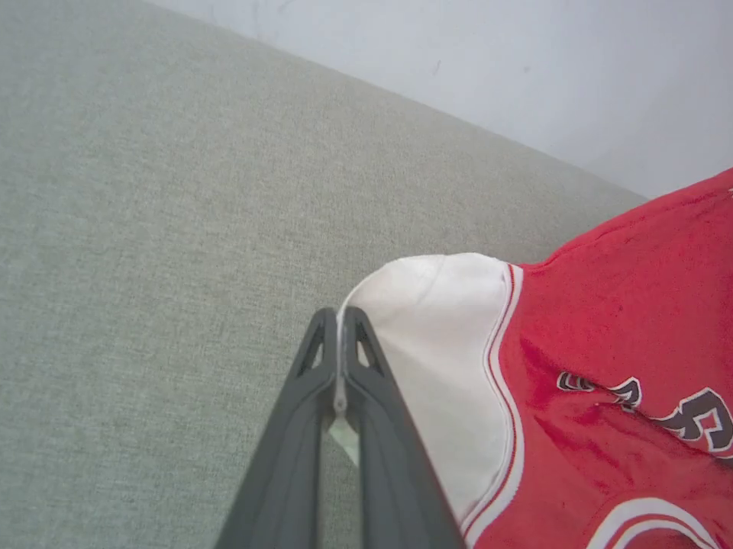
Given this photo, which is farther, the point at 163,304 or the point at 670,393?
the point at 670,393

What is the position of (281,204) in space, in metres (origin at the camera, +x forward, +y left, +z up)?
(0.242, 0.055, 0.045)

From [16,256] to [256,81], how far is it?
23.6 cm

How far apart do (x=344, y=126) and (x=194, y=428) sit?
10.51 inches

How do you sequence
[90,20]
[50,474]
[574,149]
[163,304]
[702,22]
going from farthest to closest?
[574,149] > [702,22] > [90,20] > [163,304] > [50,474]

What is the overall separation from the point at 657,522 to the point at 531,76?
1.938 ft

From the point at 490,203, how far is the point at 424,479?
0.311m

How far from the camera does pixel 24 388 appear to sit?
0.147 m

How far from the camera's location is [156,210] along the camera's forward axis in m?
0.208

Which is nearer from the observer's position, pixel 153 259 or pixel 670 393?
pixel 153 259

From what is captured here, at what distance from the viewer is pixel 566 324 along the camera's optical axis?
9.45 inches

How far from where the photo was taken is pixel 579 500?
0.685 feet

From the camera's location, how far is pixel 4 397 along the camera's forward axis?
0.470ft

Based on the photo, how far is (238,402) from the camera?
0.174 meters

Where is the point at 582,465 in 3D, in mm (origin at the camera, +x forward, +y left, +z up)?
(223, -132, -117)

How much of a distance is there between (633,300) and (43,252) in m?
0.356

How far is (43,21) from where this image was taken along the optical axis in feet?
0.932

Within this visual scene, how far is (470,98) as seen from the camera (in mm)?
614

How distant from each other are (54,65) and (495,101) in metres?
0.576

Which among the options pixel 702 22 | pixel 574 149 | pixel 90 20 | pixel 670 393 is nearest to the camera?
pixel 670 393

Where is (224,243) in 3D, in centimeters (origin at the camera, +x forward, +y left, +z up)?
(21.1, 8.1, 1.8)

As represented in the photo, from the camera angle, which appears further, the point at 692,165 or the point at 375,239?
the point at 692,165

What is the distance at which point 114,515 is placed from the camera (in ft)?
0.462
